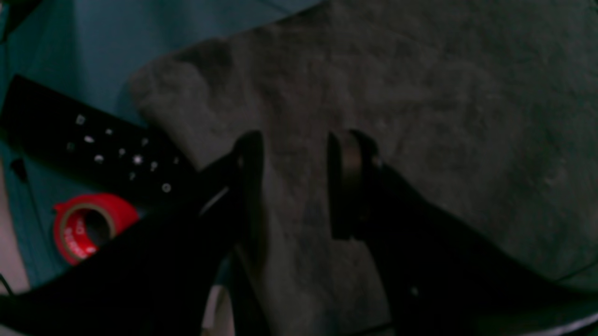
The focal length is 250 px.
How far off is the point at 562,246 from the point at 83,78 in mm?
328

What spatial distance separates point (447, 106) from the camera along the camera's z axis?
0.497ft

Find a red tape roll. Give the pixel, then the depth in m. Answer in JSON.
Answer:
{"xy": [88, 227], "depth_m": 0.172}

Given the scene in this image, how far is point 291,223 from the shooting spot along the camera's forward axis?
0.533 feet

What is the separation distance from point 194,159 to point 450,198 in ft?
0.506

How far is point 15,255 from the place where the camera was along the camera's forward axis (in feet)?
0.610

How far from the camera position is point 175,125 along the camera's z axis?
150 mm

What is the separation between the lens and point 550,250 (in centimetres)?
14.9

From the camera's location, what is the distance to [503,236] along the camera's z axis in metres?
0.151

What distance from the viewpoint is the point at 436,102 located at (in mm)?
152

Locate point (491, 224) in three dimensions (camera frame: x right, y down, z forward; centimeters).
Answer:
(11.3, 3.3, 15.2)

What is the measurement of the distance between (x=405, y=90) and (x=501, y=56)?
5.9 cm

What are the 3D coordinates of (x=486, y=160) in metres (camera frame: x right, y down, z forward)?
(0.109, -0.006, 0.150)

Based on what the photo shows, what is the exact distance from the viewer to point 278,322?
0.498ft

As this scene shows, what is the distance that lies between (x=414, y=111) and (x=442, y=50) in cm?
4.0
